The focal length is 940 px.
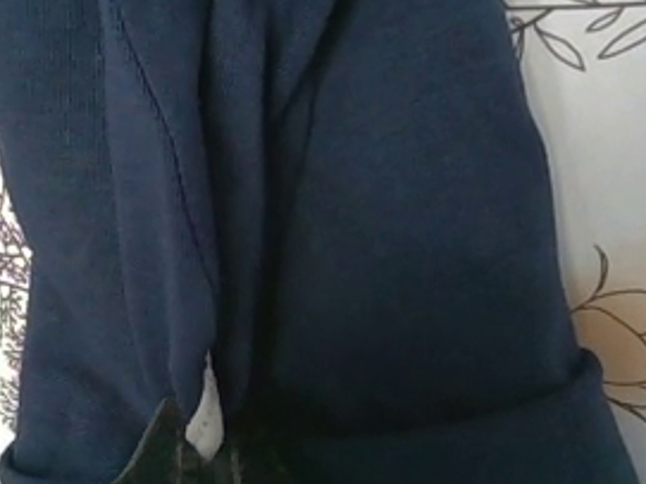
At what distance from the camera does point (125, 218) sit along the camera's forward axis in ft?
0.42

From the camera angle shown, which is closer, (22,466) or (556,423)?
(556,423)

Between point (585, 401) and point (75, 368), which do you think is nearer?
point (585, 401)

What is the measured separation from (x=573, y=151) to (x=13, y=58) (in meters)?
0.08

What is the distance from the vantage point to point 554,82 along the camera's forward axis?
12.2 centimetres

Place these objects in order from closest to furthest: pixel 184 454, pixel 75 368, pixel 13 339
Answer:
pixel 184 454 < pixel 75 368 < pixel 13 339

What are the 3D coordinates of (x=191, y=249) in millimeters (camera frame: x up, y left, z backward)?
(-1, 17, -121)

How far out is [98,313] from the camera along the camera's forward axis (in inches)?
5.48

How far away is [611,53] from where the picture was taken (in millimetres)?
118

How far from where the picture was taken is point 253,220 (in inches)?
4.85

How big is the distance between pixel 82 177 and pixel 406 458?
2.44 inches

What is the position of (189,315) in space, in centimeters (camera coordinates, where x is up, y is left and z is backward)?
(-1.0, 1.8, -12.3)

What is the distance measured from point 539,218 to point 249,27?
43 mm

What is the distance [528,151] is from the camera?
119 mm

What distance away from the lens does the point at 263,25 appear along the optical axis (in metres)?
0.12

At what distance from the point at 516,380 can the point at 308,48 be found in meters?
0.05

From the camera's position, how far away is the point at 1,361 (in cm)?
18.5

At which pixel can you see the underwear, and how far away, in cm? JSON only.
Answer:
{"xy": [387, 194], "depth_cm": 12.1}
